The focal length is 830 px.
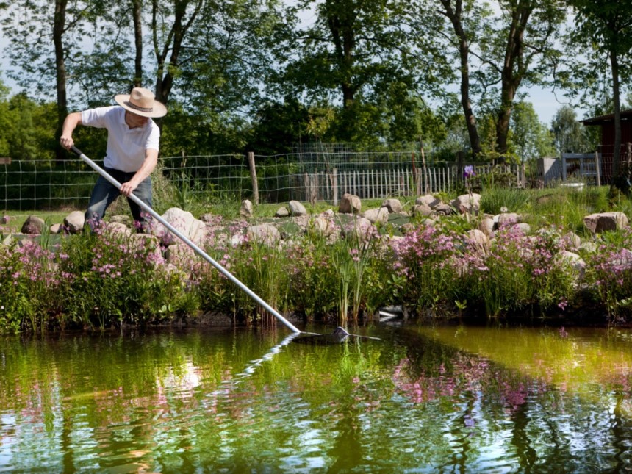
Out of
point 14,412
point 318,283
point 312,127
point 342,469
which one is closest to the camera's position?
point 342,469

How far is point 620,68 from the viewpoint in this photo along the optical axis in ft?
69.2

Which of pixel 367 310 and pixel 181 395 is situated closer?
pixel 181 395

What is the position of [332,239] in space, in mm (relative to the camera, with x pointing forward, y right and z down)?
(8203, 163, 29)

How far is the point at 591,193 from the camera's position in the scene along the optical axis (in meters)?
13.7

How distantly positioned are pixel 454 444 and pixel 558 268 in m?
4.22

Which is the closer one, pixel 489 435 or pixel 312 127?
pixel 489 435

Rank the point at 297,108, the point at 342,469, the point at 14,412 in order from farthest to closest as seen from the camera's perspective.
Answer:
1. the point at 297,108
2. the point at 14,412
3. the point at 342,469

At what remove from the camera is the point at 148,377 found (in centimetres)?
509

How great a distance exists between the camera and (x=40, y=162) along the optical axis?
89.1 feet

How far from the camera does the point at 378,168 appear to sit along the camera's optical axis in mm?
21141

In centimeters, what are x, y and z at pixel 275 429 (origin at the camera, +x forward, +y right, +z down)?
(381, -18, 88)

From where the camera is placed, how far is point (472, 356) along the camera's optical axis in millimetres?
5680

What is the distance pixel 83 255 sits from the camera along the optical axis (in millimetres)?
7199

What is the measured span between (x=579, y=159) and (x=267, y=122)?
9.87 meters

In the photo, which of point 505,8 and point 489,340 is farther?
point 505,8

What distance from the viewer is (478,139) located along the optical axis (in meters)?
26.4

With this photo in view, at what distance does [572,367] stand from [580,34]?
1787cm

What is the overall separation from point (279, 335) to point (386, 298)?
1.38 m

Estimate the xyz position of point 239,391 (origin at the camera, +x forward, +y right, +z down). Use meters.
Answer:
(4.65, -0.43, 0.86)

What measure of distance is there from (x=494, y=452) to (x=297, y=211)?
10.5 meters

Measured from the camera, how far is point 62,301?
23.4ft

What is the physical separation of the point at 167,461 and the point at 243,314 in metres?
4.11
